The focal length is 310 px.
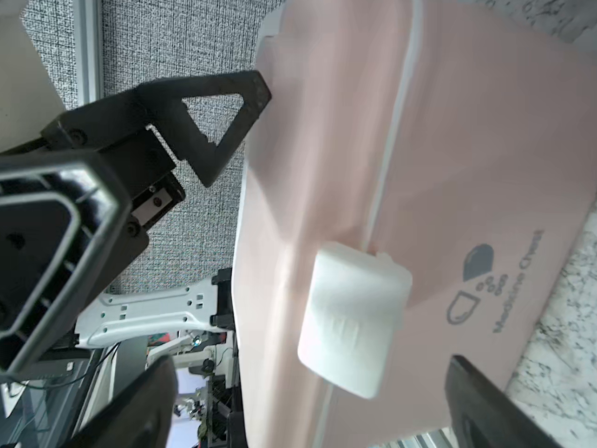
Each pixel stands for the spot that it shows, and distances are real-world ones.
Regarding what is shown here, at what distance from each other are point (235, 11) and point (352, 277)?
629mm

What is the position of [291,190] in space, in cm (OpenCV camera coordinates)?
(-0.2, -1.2, 11.7)

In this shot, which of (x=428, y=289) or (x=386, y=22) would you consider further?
(x=428, y=289)

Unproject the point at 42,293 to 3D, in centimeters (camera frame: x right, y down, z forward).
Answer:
(-7.6, 1.9, 9.8)

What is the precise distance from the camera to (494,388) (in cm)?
7.8

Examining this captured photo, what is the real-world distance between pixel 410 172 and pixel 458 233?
0.131 ft

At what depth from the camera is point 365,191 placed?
0.109 meters

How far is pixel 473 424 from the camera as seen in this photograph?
0.273ft

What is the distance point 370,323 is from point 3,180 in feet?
0.372

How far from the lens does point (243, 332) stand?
0.192 meters

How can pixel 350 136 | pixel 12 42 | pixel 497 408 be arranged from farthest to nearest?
pixel 12 42, pixel 350 136, pixel 497 408

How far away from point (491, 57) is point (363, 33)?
49mm

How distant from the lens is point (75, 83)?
0.559 m

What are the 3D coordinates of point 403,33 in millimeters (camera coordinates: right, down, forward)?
(32, -54, 90)

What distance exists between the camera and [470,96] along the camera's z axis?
0.106 meters

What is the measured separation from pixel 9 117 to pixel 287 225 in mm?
126

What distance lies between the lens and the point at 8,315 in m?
0.105

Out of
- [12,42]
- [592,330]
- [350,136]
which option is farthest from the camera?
[592,330]

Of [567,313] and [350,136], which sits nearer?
[350,136]

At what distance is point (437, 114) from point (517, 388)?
17.7 cm

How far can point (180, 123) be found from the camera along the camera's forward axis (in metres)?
0.176

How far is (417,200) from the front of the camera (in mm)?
116
